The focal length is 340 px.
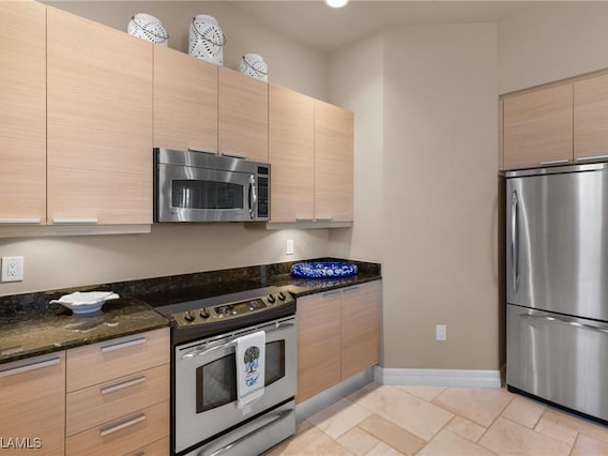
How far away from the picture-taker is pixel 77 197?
1674 millimetres

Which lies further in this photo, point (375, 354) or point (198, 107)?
point (375, 354)

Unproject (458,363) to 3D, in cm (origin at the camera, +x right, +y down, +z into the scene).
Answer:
(127, 111, 280)

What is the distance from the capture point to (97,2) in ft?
6.52

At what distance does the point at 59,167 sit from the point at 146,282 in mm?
857

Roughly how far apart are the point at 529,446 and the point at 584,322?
90 cm

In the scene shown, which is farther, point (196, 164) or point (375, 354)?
point (375, 354)

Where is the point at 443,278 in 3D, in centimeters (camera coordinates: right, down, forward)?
(115, 42, 280)

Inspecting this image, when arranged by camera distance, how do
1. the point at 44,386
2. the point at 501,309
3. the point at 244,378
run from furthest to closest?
the point at 501,309, the point at 244,378, the point at 44,386

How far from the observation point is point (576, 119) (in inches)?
92.5

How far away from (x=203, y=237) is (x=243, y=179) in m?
0.56

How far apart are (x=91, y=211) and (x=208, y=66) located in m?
1.09

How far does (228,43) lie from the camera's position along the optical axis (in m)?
2.60

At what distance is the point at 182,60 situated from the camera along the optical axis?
2.00 meters

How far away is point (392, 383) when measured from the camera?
111 inches

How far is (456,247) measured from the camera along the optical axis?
278cm

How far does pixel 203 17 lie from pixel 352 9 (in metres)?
1.14

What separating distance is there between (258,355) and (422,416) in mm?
1294

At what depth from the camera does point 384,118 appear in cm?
286

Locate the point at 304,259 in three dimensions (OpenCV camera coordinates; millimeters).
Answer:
(7, 292, 3159)

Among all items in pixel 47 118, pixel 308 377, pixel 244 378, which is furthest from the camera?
pixel 308 377

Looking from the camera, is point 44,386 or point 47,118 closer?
point 44,386

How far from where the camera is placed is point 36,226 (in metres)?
1.59
